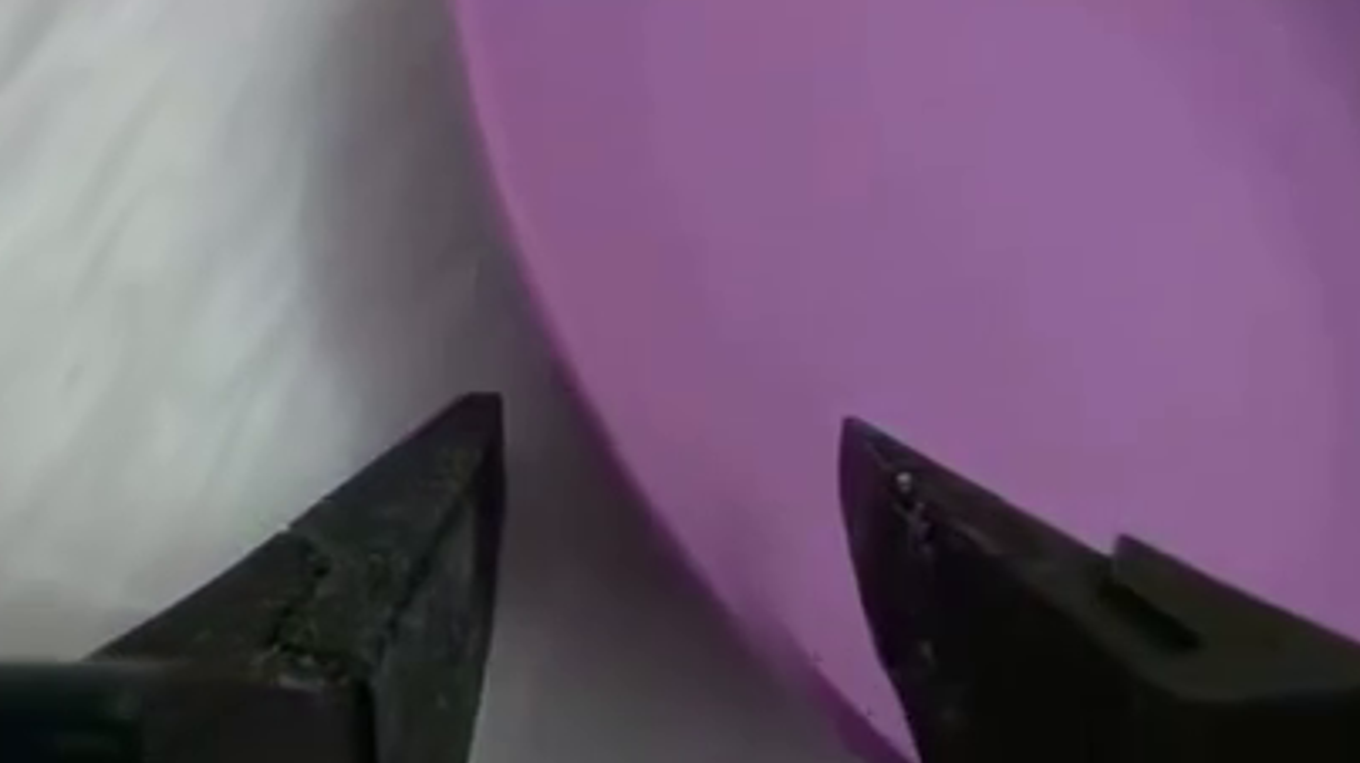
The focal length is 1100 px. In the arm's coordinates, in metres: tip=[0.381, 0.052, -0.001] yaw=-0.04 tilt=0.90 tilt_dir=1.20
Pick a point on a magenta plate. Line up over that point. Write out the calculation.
Magenta plate: at (1020, 153)
Where the gripper would land: (646, 438)
Offset right in the image ≈ 0.072 m
Offset up in the image ≈ 0.057 m
Image right, in the arm's axes = (cos(yaw), sin(yaw)) = (cos(-0.04), sin(-0.04)) = (0.999, -0.040)
Image up, in the arm's axes = (-sin(yaw), cos(yaw)) = (0.040, 0.999)
Move = offset right × image right + offset up × image up = 0.072 × (0.999, -0.040) + 0.057 × (0.040, 0.999) = (0.074, 0.054) m
New position = tip + move = (0.381, 0.052) + (0.074, 0.054) = (0.455, 0.106) m
Length of the move = √(0.074² + 0.054²) = 0.092 m
Lined up already (within 0.02 m)? 0.092 ≥ 0.02, so no
